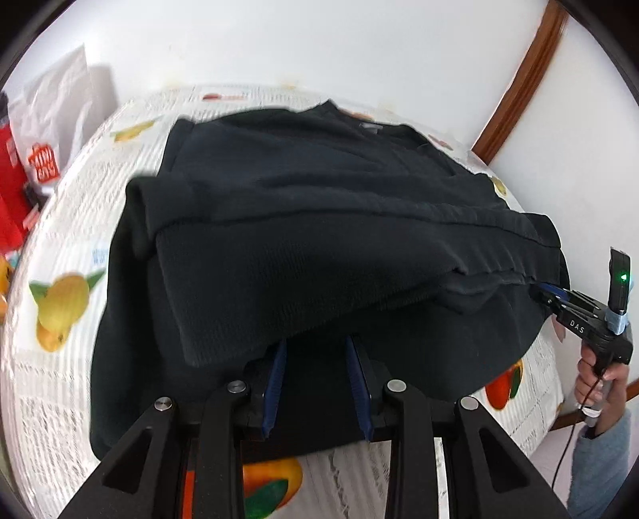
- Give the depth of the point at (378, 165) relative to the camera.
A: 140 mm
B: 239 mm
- B
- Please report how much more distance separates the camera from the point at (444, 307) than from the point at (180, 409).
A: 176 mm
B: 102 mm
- B
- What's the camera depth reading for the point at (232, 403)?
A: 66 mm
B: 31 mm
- A
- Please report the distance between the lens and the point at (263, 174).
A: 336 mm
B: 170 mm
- B
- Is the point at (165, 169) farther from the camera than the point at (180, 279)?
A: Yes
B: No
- A
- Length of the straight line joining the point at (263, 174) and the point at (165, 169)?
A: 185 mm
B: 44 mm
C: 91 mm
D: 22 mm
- C
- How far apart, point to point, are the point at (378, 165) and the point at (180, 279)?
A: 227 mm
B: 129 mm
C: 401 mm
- A
